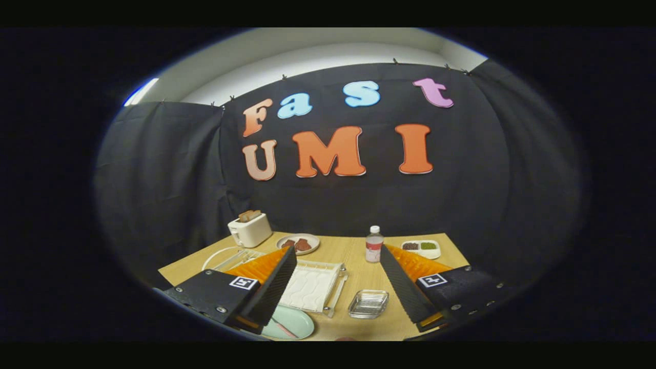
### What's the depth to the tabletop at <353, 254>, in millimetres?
616 millimetres or so.

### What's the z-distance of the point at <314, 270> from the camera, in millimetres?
About 509 millimetres.

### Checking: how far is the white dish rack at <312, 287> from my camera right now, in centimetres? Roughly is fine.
Around 42 centimetres.

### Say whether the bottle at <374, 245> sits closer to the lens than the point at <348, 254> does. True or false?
True.

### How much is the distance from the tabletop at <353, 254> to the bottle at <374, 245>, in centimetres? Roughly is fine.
They're about 16 centimetres apart.

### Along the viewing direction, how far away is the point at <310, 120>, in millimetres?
730 millimetres or so.

